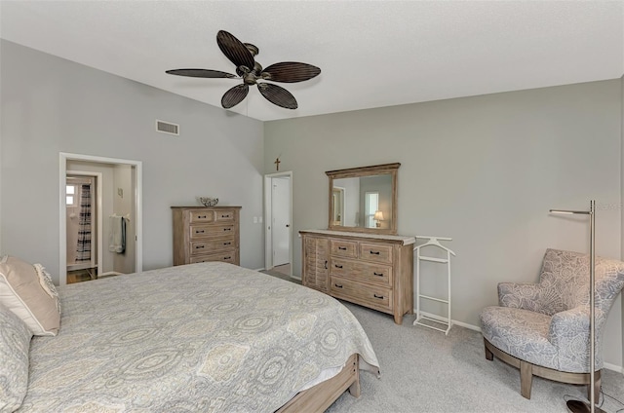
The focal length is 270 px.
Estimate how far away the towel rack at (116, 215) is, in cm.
507.2
